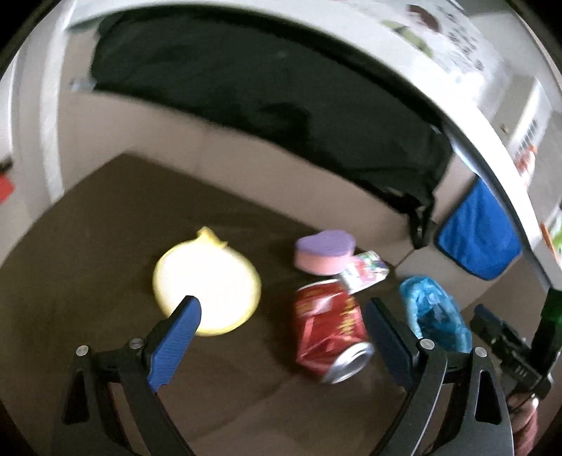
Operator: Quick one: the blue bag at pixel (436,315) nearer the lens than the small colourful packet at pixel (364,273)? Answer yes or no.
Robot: No
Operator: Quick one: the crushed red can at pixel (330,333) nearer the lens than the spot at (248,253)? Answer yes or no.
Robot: Yes
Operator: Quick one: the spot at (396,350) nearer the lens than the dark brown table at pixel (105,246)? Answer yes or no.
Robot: Yes
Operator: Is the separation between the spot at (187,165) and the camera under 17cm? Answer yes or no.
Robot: No
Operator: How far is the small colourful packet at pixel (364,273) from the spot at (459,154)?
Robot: About 265mm
